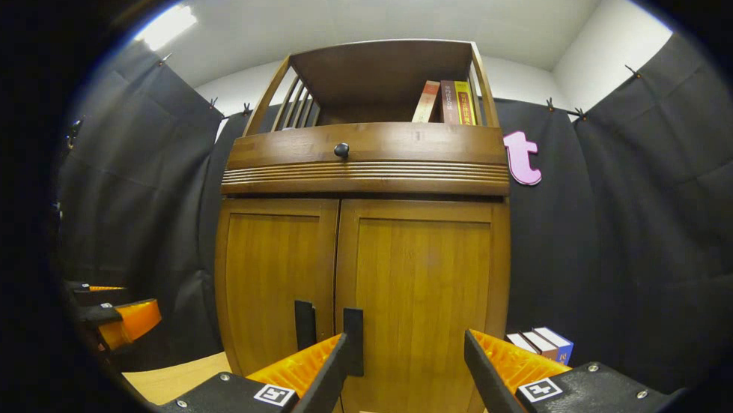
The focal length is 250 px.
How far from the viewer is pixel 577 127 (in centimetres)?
84.4

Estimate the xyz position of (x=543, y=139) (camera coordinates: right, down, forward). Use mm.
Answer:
(822, -385, 877)

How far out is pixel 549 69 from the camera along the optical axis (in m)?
1.462

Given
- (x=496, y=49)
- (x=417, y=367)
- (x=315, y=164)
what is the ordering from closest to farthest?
1. (x=417, y=367)
2. (x=315, y=164)
3. (x=496, y=49)

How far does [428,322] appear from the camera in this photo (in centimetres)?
33.0

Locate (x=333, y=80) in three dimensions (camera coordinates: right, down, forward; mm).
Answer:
(-144, -553, 811)

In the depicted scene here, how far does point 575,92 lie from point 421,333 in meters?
2.283

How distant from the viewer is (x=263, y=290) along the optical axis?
40.7 cm

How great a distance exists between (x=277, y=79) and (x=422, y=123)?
1.881 feet

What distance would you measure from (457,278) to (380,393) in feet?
0.938

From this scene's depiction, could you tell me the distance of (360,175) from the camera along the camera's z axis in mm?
419

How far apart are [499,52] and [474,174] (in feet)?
7.297

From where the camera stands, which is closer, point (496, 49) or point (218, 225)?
point (218, 225)

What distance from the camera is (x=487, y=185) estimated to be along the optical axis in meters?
0.364

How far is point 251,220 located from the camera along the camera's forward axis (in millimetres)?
452

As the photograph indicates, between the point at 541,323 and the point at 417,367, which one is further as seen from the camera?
the point at 541,323

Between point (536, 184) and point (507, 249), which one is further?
point (536, 184)

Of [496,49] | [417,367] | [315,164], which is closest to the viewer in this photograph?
[417,367]

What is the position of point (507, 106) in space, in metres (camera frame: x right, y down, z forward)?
(0.691, -0.604, 0.974)

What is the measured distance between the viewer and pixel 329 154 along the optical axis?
44.9 cm

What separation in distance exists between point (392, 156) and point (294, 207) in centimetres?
21.0

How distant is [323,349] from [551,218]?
40.40 inches

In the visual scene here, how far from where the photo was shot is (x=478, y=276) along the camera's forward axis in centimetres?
33.1
